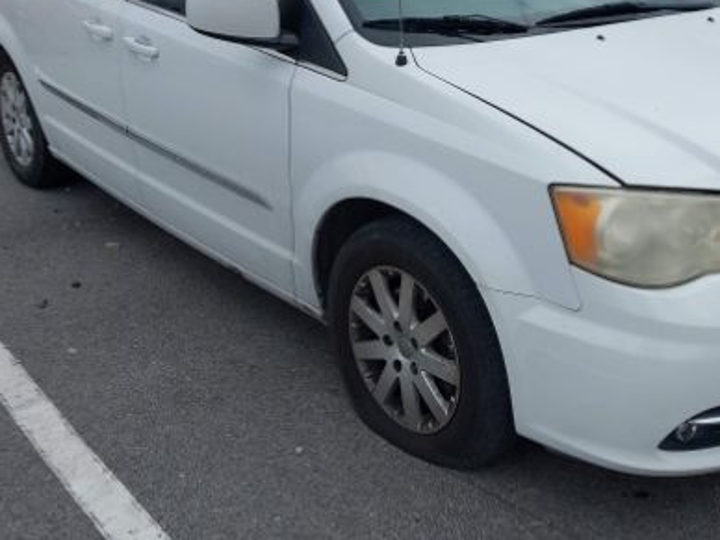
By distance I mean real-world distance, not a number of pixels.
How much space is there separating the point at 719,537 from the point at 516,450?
0.64 metres

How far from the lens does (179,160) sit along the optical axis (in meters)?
3.78

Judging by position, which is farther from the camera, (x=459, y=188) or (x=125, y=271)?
(x=125, y=271)

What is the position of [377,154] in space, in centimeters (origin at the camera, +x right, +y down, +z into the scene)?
(5, -33, 281)

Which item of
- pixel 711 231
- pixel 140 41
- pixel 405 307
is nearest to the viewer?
pixel 711 231

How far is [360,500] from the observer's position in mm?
2890

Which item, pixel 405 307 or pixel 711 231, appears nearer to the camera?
pixel 711 231

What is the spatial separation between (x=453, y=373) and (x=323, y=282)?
670 mm

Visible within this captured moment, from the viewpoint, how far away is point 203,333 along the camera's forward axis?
395cm

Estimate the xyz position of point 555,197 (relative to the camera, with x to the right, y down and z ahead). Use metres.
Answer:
(0.47, -0.17, 2.37)

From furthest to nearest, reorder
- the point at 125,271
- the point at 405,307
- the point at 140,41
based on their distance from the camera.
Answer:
the point at 125,271, the point at 140,41, the point at 405,307

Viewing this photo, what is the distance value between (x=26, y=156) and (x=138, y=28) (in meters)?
1.97

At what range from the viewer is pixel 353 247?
2.97 metres

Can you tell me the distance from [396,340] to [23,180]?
3466 mm

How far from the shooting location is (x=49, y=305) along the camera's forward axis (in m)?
4.23

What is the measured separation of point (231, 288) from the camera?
433cm

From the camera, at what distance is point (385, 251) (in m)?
2.85

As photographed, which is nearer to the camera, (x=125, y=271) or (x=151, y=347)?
(x=151, y=347)

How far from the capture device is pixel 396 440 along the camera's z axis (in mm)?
3095

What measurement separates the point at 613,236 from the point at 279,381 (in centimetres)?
159

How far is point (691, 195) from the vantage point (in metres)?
2.35

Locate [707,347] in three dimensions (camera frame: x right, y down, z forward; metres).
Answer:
(0.81, 0.18, 2.29)

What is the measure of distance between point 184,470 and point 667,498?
4.66ft
